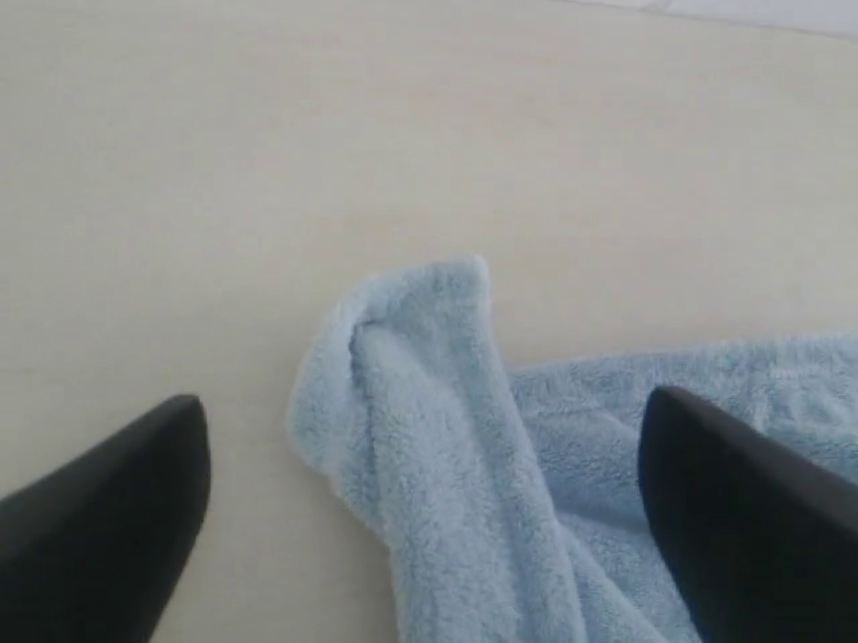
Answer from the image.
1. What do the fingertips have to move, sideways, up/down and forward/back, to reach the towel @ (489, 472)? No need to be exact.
2 cm to the right, 8 cm down, 11 cm forward
